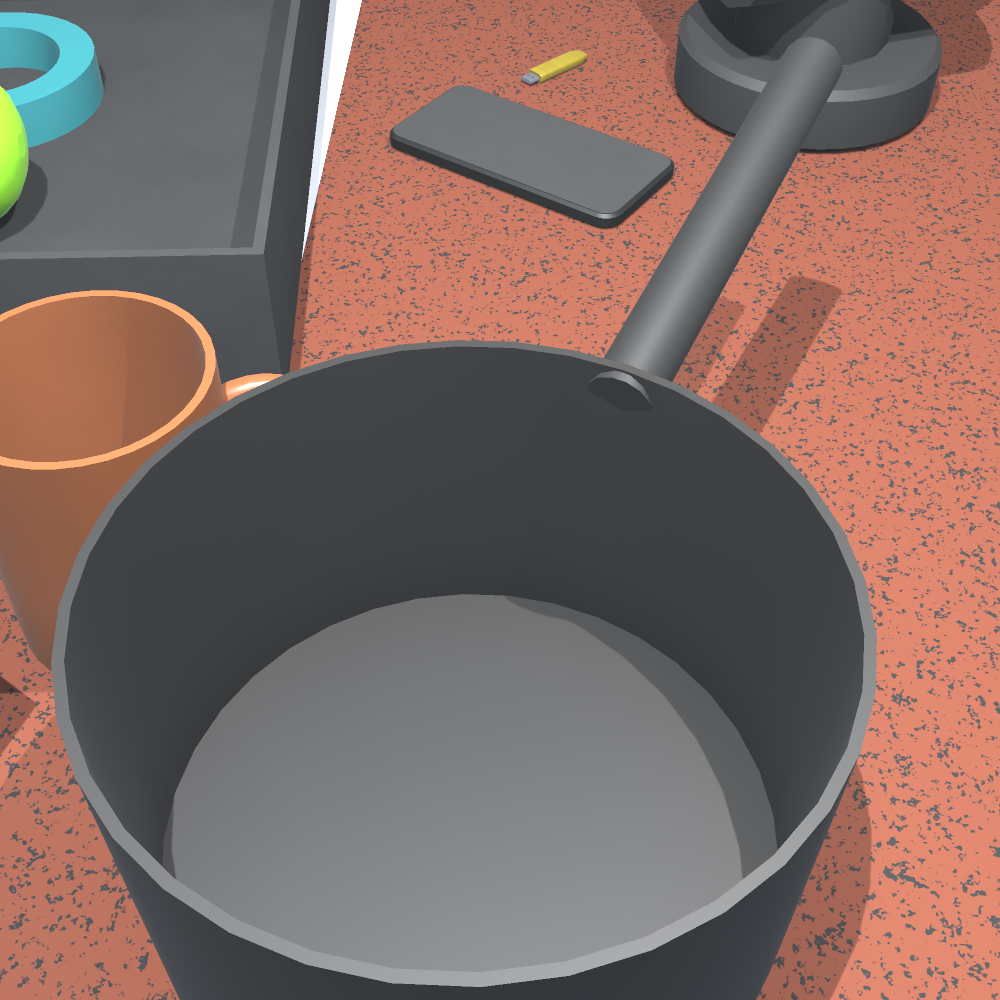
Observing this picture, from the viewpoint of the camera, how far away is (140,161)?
2.205 ft

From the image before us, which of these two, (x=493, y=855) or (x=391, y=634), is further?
(x=391, y=634)

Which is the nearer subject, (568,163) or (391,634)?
(391,634)

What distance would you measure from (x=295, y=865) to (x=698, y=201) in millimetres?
246

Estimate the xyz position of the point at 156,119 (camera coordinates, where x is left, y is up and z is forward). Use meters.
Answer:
(0.184, 0.204, 0.702)

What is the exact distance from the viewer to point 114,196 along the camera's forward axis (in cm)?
64.9

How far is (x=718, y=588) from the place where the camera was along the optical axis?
1.340 ft

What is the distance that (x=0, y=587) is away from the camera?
0.475 m

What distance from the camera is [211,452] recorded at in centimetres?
37.4

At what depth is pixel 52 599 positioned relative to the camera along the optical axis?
41.2 centimetres

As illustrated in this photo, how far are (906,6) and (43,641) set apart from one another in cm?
57.9

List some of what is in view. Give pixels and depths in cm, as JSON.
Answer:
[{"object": "phone", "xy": [534, 155], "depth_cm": 66.9}]

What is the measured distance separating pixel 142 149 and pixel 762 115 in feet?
1.199

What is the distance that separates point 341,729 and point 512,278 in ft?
0.854

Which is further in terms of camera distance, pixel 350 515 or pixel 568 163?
pixel 568 163

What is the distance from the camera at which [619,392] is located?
388 mm

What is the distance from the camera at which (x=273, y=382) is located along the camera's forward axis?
14.95 inches

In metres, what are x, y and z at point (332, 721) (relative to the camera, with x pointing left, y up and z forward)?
(0.055, -0.073, 0.430)
